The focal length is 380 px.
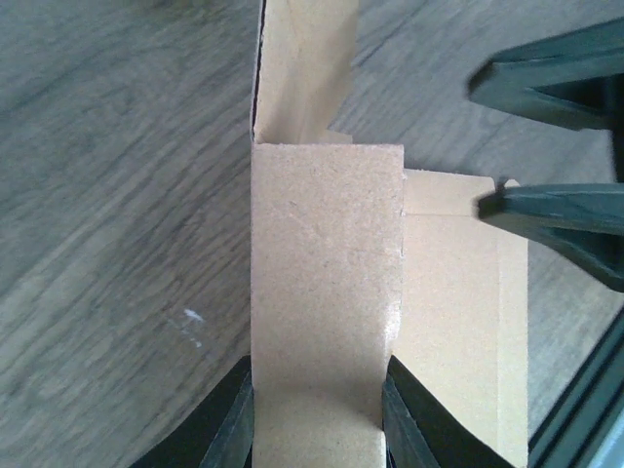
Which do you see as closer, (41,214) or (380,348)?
(380,348)

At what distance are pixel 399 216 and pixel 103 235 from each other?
0.19 metres

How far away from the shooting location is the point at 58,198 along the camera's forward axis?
201 millimetres

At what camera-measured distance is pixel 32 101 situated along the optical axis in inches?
7.74

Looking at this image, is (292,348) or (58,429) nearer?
(292,348)

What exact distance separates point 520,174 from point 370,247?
270 mm

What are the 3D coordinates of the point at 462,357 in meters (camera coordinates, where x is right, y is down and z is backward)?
(0.080, 0.066, -0.209)

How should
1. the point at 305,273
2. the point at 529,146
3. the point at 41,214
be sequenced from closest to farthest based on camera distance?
the point at 305,273, the point at 41,214, the point at 529,146

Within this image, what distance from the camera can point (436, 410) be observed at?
0.06 m

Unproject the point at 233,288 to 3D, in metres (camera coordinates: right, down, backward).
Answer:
(-0.049, 0.030, -0.229)

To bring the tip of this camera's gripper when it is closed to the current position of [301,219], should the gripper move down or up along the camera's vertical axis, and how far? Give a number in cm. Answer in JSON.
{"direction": "up", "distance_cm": 3.8}

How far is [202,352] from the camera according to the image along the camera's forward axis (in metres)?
0.22

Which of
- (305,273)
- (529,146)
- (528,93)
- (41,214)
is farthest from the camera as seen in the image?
(529,146)

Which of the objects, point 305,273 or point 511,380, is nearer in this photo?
point 305,273

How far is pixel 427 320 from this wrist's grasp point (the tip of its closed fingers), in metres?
0.13

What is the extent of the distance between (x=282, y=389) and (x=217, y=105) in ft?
0.63

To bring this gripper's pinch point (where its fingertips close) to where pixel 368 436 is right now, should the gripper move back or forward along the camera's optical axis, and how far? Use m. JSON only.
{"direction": "back", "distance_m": 0.020}

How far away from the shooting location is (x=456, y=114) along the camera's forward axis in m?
0.28

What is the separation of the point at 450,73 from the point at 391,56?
49 millimetres

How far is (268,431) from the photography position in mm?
75

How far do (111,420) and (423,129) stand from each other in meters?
0.27

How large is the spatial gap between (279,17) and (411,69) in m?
0.20

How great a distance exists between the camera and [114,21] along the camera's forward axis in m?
0.21

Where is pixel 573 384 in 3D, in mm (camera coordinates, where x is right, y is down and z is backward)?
(214, 122, -314)

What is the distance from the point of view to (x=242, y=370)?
0.08 meters

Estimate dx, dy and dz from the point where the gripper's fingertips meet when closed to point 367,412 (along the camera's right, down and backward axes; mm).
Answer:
(9, 0, 20)

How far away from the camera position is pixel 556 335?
308 millimetres
